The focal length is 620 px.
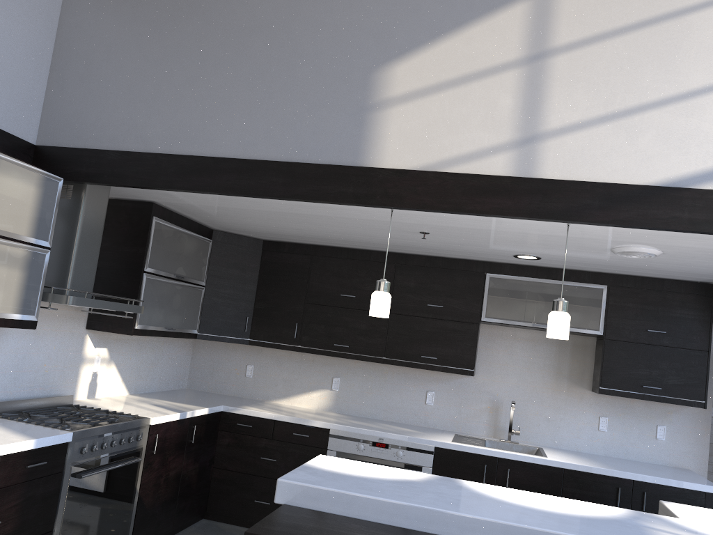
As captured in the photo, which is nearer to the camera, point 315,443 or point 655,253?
point 655,253

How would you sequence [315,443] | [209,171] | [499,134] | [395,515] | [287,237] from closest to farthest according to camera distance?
[395,515] → [499,134] → [209,171] → [315,443] → [287,237]

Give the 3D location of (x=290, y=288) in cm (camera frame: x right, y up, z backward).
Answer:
(-56, -10, -522)

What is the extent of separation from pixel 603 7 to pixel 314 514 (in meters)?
2.64

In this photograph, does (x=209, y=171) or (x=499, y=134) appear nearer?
(x=499, y=134)

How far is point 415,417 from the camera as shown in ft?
17.0

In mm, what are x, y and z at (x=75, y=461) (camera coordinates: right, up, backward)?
(-1446, -949, -3179)

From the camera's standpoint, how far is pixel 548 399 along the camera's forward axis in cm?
498

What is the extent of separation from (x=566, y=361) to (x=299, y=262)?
2340 millimetres

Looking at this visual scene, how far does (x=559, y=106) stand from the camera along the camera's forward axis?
2940mm

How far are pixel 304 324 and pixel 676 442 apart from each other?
3048mm

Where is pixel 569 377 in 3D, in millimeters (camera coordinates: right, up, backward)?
(1716, -811, -4966)

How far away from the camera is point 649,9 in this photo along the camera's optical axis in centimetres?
291

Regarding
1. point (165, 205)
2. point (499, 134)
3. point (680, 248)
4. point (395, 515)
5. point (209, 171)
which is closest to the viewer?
point (395, 515)

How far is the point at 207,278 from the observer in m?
5.05

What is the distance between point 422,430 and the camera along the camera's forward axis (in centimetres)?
495

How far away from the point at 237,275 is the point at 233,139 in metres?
2.06

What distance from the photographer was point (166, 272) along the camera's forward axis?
442 centimetres

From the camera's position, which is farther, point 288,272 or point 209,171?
point 288,272

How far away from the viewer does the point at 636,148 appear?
284cm

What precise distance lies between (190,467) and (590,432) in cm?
308

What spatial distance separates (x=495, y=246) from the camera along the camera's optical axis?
4229 millimetres

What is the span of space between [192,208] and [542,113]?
2445 millimetres
